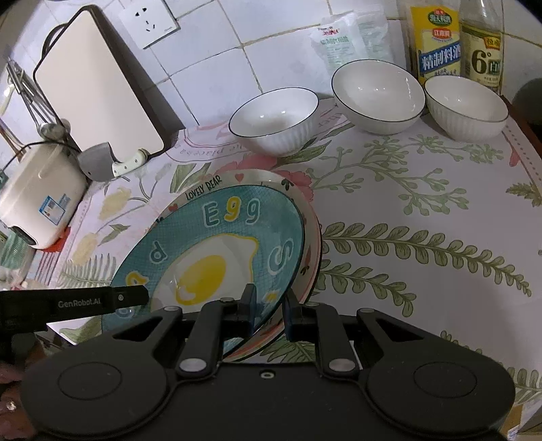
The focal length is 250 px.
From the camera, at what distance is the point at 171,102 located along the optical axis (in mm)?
426

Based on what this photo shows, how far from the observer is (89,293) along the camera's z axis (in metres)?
0.130

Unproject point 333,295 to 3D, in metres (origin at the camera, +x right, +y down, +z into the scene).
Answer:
(0.057, 0.051, 0.205)

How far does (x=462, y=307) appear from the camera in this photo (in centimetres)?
15.5

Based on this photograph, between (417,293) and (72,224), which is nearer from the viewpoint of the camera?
(417,293)

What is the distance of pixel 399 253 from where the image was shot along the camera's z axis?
20.3 centimetres

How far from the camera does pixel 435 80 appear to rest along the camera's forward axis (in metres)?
0.231

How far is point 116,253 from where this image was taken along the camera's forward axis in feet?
1.149

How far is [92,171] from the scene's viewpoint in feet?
1.700

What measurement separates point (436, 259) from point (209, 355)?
20.8 centimetres

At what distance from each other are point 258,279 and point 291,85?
0.349 m

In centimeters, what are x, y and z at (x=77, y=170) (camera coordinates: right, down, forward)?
(-51.3, -17.6, 52.4)

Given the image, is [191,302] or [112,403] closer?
[112,403]

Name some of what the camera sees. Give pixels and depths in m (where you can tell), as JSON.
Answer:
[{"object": "teal egg plate", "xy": [217, 251], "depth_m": 0.219}, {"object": "cutting board", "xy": [98, 88], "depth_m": 0.350}, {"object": "white rice cooker", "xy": [37, 193]}]

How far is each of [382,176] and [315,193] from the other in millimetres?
78

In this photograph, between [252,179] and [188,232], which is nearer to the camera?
[252,179]

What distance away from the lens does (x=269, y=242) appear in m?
0.191

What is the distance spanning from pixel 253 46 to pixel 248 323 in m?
0.402
